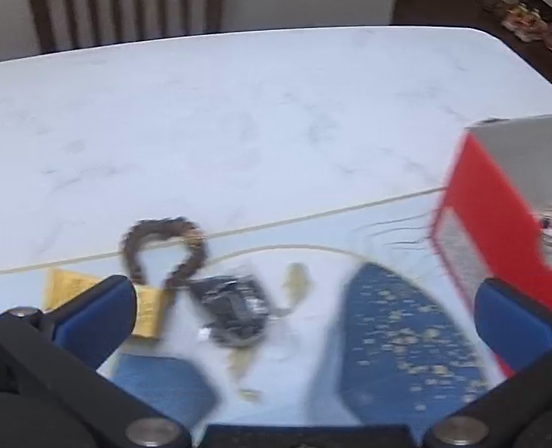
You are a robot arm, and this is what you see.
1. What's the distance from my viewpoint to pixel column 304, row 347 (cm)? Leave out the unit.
33.8
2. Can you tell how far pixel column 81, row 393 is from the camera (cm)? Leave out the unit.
7.2
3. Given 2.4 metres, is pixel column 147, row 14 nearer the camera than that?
Yes
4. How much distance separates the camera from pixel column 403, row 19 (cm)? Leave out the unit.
224.9
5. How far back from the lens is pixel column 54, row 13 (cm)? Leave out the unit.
102.1
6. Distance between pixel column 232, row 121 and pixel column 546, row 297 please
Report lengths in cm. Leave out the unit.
32.4
